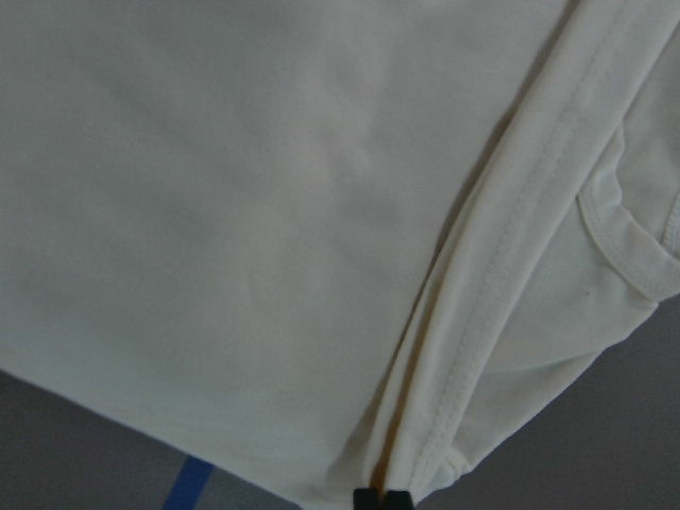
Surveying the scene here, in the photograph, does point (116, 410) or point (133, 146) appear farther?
point (116, 410)

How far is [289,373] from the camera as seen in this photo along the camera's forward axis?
162mm

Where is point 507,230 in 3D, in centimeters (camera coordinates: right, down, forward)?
(5.7, -0.8, 17.0)

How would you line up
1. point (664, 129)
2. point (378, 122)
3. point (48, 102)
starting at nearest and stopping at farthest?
point (48, 102), point (378, 122), point (664, 129)

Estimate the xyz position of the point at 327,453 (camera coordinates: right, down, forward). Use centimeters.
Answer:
(-0.5, 7.1, 17.4)

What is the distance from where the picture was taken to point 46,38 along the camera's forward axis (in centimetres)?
12.3

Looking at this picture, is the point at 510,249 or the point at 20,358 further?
the point at 510,249

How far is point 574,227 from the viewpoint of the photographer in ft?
0.608

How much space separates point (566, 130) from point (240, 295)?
0.407 feet

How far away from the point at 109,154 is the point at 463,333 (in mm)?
124

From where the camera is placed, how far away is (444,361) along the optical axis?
16.8 cm

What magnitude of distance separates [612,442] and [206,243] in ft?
0.682

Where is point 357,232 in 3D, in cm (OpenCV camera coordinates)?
(0.5, -0.7, 16.2)

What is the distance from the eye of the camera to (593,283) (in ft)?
0.634

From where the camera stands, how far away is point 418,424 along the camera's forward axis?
0.539 ft

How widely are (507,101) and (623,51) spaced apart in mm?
46

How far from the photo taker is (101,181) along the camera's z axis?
0.442 ft

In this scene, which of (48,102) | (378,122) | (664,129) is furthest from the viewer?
(664,129)

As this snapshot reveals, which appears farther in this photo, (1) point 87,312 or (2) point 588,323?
(2) point 588,323

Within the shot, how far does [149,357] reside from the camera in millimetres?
147

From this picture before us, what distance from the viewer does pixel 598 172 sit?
181mm

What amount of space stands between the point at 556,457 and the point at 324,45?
0.200 metres

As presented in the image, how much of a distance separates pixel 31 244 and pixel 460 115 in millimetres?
134
